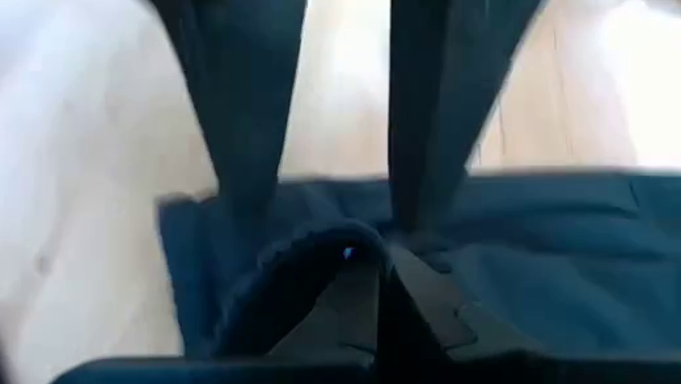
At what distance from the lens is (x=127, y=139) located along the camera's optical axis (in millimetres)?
180

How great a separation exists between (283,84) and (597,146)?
8.45 inches

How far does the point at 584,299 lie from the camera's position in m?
0.20

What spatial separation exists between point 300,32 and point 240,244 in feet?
0.27

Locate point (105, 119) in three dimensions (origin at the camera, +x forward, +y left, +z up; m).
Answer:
(0.181, 0.101, 0.031)

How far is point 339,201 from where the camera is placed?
0.621ft

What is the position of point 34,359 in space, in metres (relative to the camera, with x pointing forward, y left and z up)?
(0.137, 0.102, -0.056)

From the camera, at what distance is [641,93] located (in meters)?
0.29

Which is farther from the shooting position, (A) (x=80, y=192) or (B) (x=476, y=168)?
(B) (x=476, y=168)

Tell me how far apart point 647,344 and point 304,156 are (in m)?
0.18

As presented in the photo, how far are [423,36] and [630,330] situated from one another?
19.6cm

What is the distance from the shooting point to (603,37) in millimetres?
309

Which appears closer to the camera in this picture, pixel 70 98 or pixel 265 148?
pixel 265 148

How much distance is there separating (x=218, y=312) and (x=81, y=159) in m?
0.09

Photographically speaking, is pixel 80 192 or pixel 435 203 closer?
pixel 435 203

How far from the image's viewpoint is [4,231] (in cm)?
15.2

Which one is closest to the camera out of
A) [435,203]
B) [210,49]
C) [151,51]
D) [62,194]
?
[435,203]

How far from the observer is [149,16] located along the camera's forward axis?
21.1 cm

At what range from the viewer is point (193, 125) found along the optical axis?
19.1 centimetres

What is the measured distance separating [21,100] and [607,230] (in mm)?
284

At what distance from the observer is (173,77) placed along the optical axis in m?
0.20

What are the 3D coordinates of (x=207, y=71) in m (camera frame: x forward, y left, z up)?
(0.111, 0.035, 0.032)

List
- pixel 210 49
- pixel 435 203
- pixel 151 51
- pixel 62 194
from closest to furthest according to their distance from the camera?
pixel 435 203 < pixel 210 49 < pixel 62 194 < pixel 151 51
